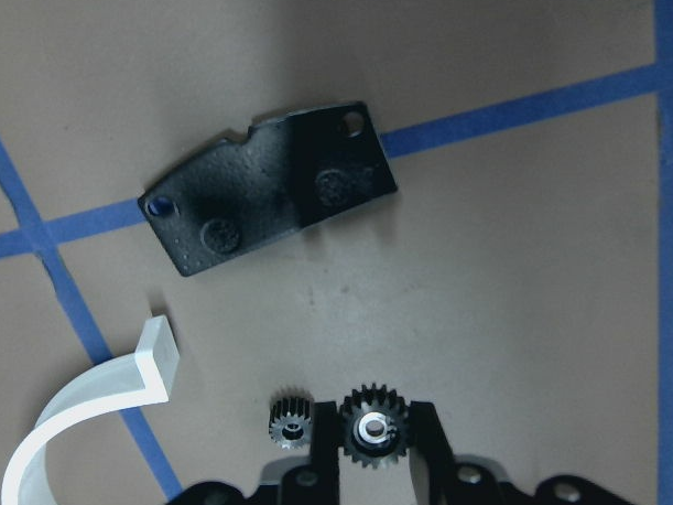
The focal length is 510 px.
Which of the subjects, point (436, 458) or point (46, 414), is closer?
point (436, 458)

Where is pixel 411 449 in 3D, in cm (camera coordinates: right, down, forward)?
(2.2, 5.7, 14.8)

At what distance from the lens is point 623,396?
236 mm

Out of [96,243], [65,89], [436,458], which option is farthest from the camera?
[96,243]

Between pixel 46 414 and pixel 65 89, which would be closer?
pixel 65 89

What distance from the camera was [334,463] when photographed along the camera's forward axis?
0.12 metres

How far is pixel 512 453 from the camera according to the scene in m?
0.25

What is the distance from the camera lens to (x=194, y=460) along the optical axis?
24.4 cm

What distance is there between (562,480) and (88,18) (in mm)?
188

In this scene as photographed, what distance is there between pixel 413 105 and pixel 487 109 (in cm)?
2.6

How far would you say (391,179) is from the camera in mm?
180

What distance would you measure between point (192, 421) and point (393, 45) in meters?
0.18

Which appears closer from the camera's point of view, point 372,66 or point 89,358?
point 372,66

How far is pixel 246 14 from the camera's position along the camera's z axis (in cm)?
16.7

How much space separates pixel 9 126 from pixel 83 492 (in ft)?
0.58

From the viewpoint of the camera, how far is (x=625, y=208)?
7.81 inches

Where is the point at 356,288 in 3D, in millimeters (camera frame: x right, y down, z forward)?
(8, 15, 209)

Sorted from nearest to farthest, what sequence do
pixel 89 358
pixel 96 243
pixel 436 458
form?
1. pixel 436 458
2. pixel 96 243
3. pixel 89 358

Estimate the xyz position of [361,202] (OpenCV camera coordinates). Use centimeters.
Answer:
(0.9, -1.8, 18.4)

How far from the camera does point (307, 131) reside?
17.3cm

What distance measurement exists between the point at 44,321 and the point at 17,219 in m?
0.04

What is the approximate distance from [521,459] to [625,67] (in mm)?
181

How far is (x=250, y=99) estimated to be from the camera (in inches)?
6.98
